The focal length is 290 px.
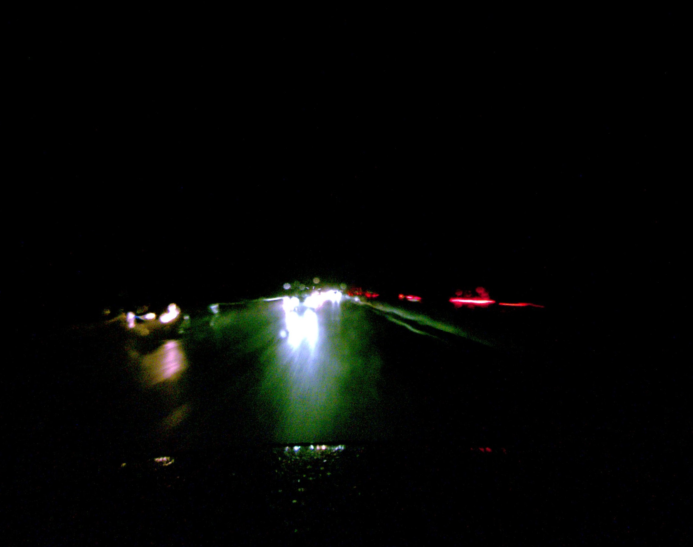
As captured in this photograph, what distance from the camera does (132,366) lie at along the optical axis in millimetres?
6967

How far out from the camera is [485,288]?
72.3 m

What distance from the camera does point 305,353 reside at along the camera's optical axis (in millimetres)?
7921

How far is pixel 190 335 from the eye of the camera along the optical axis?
12512 mm

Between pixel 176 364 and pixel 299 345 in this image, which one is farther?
pixel 299 345

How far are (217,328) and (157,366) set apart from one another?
7.47 m

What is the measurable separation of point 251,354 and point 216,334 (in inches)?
211

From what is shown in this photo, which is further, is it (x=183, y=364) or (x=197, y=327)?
(x=197, y=327)

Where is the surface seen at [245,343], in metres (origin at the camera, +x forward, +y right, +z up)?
(9.78, -3.48, -2.40)

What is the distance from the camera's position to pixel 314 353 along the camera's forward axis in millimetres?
7910

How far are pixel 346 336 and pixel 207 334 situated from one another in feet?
20.8

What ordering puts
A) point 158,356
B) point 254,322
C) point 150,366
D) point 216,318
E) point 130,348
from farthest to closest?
point 254,322 > point 216,318 > point 130,348 > point 158,356 > point 150,366

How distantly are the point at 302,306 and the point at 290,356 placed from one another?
20968 millimetres

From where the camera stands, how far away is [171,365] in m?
6.90

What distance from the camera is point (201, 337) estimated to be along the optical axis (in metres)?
11.3

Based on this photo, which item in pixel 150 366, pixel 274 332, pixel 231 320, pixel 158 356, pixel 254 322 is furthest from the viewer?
pixel 231 320

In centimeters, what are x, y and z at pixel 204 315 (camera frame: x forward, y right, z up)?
(1401, -697, -205)

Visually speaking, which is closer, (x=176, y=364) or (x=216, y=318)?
(x=176, y=364)

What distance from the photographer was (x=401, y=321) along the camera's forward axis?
13.9 metres

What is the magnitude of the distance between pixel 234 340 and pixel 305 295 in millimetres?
19525

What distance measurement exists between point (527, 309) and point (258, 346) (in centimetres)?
1697

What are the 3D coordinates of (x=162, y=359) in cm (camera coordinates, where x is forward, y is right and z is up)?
(765, -503, -234)

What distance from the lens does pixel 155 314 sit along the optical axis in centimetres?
1145
